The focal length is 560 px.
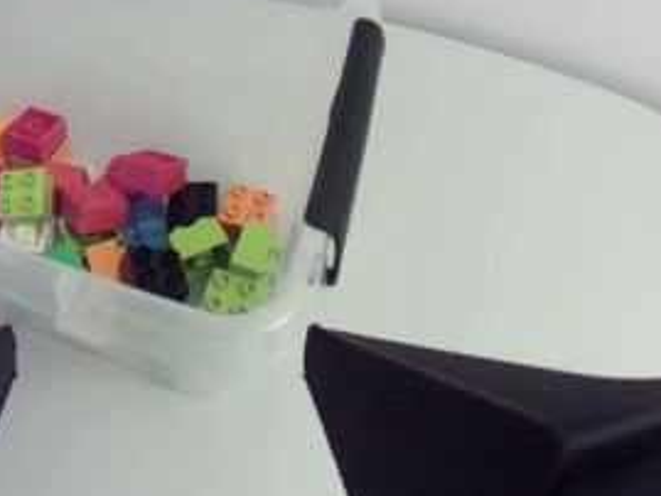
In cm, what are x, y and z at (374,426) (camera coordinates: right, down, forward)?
(0.9, 3.0, 9.3)

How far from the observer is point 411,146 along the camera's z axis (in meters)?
0.432

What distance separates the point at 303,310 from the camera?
0.162 m

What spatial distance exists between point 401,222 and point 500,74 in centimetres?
20.7

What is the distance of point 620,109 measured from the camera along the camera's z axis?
0.507 meters

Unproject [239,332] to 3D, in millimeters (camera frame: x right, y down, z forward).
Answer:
(-24, 23, 150)

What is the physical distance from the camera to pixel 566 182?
441 mm

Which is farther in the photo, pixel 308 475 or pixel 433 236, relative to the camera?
pixel 433 236

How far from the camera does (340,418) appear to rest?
105mm

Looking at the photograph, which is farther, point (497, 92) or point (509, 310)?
point (497, 92)

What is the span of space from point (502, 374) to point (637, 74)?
0.570 m

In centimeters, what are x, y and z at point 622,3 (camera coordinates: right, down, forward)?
(30.0, -21.6, 45.2)

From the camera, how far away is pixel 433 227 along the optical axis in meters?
0.397

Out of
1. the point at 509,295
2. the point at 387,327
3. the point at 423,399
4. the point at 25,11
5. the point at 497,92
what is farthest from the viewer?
the point at 497,92

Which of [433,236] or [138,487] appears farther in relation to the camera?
[433,236]

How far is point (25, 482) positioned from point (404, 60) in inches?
17.44

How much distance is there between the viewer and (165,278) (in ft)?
0.996

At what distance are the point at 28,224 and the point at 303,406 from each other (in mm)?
203

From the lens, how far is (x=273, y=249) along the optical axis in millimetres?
336

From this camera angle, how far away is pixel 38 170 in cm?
30.5

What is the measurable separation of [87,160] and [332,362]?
0.324 meters

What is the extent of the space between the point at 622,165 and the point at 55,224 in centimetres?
47.6

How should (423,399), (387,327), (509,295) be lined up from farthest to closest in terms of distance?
1. (509,295)
2. (387,327)
3. (423,399)
